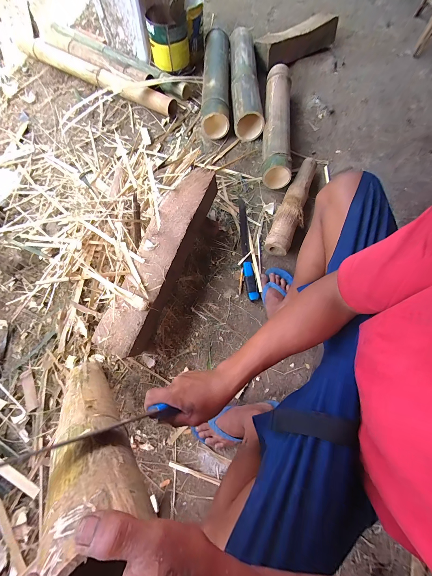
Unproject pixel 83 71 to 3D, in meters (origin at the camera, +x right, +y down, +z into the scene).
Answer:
(-0.611, -0.998, 1.109)

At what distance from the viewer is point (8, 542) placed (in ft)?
1.98

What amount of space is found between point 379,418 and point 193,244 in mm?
673

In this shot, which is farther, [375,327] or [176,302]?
[176,302]

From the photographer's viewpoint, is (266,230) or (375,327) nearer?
(375,327)

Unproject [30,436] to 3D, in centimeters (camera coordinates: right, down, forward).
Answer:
(-51.6, 41.4, 67.0)

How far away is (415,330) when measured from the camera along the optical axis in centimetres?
24.8

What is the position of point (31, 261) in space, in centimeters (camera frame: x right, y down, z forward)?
(-62.4, -8.9, 81.4)

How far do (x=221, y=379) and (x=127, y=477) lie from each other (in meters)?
0.17

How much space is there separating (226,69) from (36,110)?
2.933 feet

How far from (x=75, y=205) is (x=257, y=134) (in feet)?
2.48

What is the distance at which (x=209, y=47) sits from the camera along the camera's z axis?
3.593 ft

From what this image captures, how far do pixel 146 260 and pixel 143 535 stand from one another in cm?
56.0

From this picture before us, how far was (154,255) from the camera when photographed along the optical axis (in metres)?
0.66

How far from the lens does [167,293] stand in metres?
0.78

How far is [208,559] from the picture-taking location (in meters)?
0.18

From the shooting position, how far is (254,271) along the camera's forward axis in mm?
816

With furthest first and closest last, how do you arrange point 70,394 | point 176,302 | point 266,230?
1. point 266,230
2. point 176,302
3. point 70,394

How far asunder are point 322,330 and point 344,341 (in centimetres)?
5.5

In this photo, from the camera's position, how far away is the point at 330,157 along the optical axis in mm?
1028

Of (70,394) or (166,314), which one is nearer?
(70,394)

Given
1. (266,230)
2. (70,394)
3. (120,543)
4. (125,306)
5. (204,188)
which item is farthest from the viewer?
(266,230)

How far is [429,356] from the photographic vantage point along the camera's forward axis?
24.0 cm
